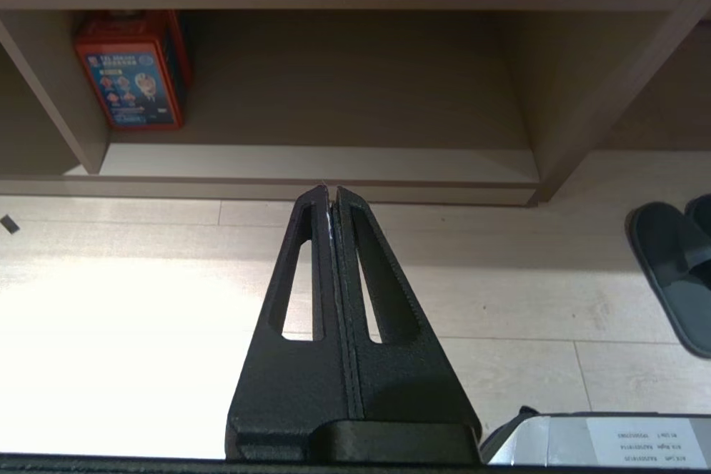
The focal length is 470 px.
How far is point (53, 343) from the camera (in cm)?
75.4
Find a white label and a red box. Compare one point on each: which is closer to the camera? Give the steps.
White label: pixel (635, 440), depth ≈ 44.4 cm
Red box: pixel (124, 42), depth ≈ 72.7 cm
Comparison: 44.4 < 72.7
Closer to the camera: white label
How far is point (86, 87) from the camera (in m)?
0.776
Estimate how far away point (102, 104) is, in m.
0.824
